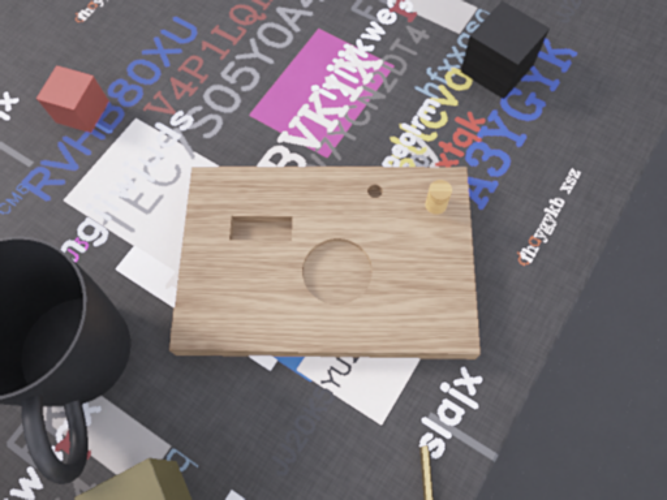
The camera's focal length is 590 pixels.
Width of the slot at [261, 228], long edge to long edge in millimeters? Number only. 18
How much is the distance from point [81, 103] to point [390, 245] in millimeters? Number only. 240
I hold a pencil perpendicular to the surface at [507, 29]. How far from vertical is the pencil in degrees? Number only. 0
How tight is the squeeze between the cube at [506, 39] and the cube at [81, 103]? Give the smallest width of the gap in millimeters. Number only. 268
